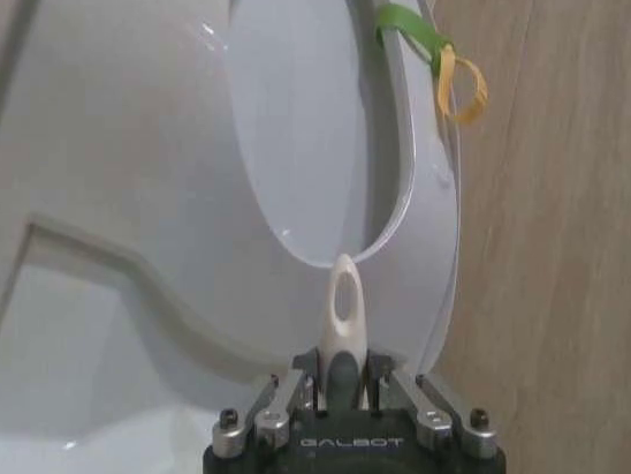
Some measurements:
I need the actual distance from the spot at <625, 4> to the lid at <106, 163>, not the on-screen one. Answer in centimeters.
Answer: The distance is about 86.3 cm.
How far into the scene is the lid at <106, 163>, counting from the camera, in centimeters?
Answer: It's 19.9 cm away.
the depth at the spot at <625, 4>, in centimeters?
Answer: 66.2 cm, roughly.
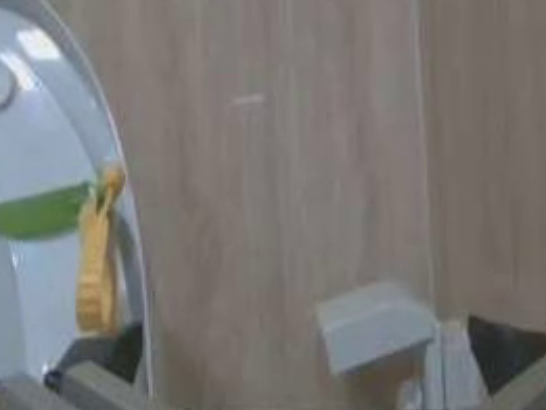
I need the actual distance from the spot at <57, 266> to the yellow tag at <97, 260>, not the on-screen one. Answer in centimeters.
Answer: The distance is about 6.5 cm.
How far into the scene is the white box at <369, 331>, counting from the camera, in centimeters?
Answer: It's 70.9 cm away.
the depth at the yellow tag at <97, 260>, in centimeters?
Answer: 45.2 cm, roughly.
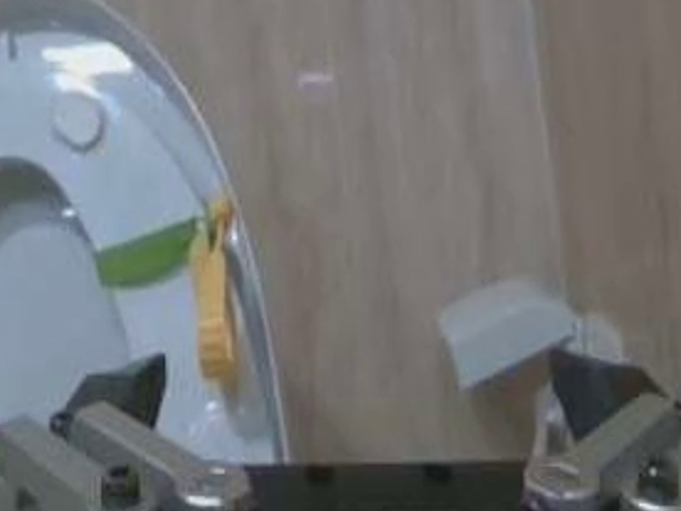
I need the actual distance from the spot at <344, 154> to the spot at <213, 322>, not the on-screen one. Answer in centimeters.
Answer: The distance is about 39.7 cm.
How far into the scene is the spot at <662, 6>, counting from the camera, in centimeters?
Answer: It's 64.2 cm away.
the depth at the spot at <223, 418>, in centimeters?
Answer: 52.6 cm, roughly.
